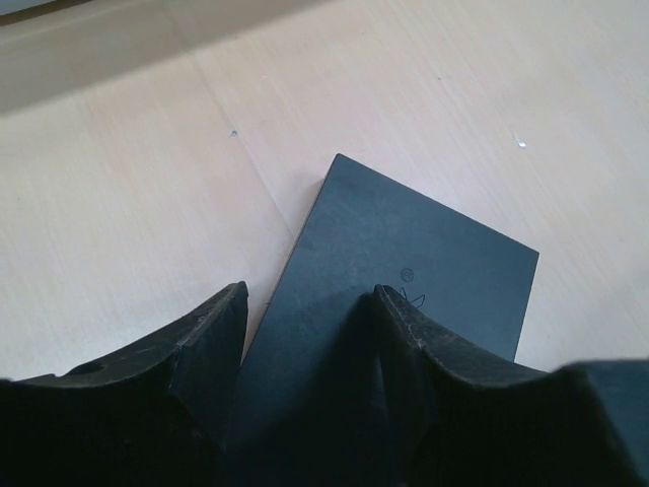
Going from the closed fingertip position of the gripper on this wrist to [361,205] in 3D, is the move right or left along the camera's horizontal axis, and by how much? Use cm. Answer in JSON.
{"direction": "right", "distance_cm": 1.9}

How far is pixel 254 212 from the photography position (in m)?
0.172

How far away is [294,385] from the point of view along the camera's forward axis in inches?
5.16

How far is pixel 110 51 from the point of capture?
0.571 feet

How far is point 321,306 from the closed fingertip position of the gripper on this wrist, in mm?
12

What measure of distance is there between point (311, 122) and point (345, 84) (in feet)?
0.095

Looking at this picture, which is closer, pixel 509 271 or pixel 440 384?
pixel 440 384

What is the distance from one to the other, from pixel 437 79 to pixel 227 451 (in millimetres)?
200

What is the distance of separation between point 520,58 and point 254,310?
209 millimetres

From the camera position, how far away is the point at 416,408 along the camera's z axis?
0.284 ft

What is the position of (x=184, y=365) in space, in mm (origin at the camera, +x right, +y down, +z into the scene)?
(-30, 25, 83)

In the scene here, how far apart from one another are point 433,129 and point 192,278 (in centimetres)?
13.9

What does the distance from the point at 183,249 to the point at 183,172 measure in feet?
0.109

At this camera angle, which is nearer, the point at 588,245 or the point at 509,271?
the point at 509,271

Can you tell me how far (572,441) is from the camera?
37 mm

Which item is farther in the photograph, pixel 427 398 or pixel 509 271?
pixel 509 271

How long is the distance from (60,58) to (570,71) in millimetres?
271

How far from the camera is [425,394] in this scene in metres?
0.078

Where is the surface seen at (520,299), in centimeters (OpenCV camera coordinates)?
(7.9, 2.1, 16.1)

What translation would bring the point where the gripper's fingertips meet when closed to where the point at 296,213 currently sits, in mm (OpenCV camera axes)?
(-8, -32, 27)

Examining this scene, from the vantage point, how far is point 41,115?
0.528 feet

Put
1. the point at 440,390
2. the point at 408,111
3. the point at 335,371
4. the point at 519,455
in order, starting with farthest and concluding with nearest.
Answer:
the point at 408,111, the point at 335,371, the point at 440,390, the point at 519,455

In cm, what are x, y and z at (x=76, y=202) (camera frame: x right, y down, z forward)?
(-10.0, -1.9, 15.6)

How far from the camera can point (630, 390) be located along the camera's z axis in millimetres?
32

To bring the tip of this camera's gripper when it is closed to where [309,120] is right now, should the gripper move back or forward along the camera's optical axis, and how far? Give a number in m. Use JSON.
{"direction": "forward", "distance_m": 0.039}

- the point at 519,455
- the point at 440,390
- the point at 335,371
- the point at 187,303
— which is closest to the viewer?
the point at 519,455

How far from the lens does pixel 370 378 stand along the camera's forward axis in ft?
0.451
